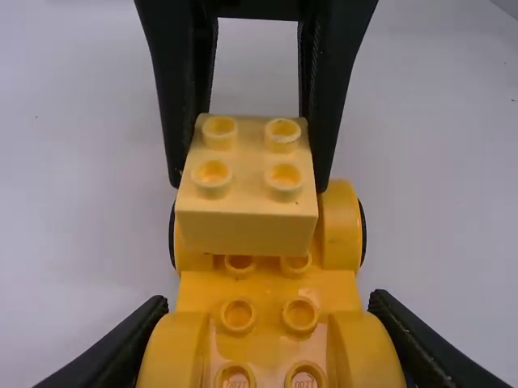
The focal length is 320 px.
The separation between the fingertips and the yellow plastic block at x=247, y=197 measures 41 mm.
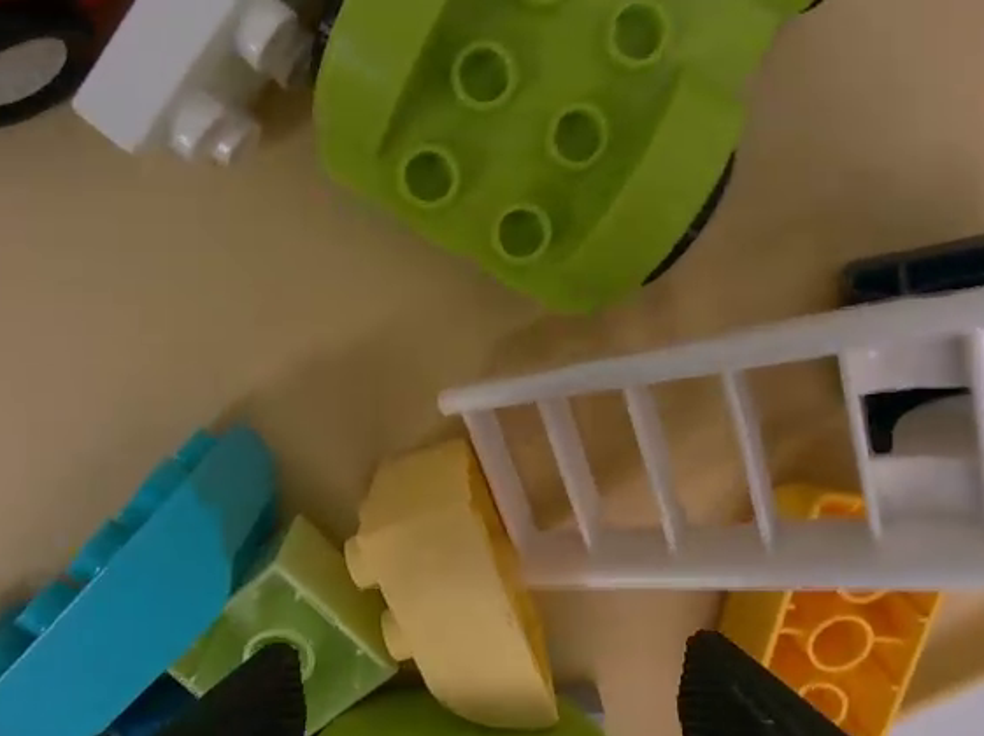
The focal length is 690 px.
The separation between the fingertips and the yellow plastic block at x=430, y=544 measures 31 mm.
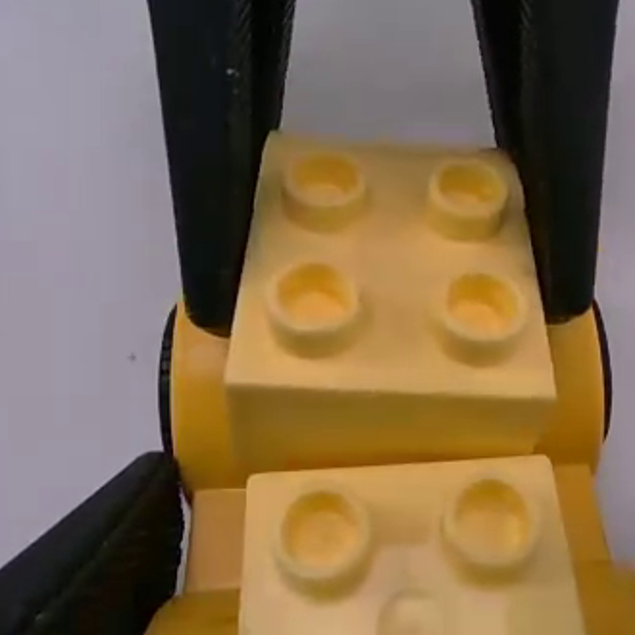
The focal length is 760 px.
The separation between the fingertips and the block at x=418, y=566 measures 27 mm.
